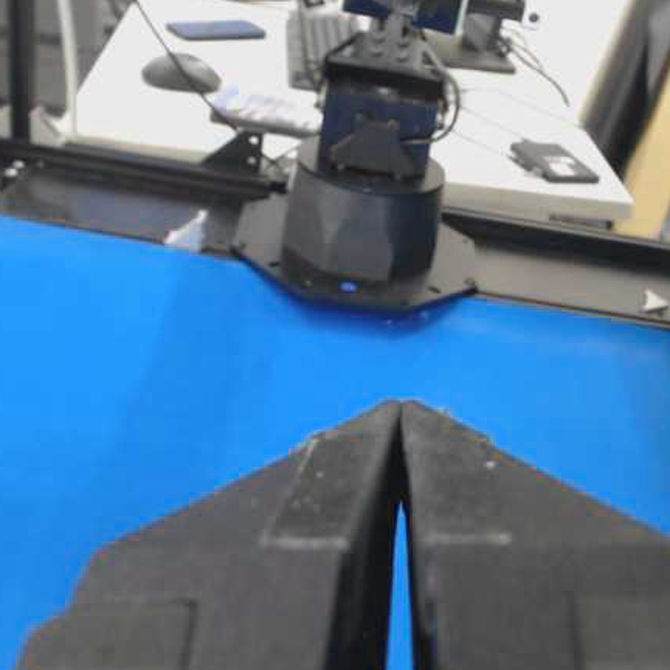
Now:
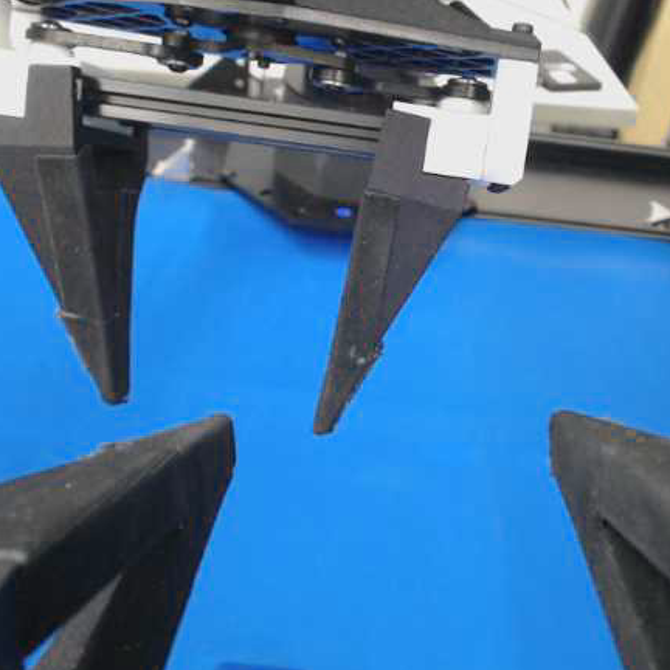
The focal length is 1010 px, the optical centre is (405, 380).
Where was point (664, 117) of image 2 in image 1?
[657, 212]
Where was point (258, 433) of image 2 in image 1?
hidden
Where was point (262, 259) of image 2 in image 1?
[268, 329]
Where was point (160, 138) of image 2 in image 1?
[174, 209]
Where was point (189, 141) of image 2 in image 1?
[202, 213]
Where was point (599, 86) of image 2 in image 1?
[596, 179]
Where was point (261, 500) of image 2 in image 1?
hidden
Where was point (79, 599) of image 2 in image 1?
on the gripper
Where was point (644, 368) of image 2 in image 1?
[636, 450]
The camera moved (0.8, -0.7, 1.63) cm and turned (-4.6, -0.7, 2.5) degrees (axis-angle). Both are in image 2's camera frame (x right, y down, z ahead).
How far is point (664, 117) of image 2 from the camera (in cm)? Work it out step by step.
Match in image 1: (657, 212)
Lens distortion: small
Corrected for the turn = (657, 212) rotated by (4.6, 0.7, -2.5) degrees = (665, 115)
Shift in y = 115 − 117 = -2 px, too small to triangulate
Estimated depth ≈ 191.1 cm
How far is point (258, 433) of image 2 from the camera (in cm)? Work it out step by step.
Match in image 1: hidden, so can't triangulate
Estimated depth ≈ 56.0 cm
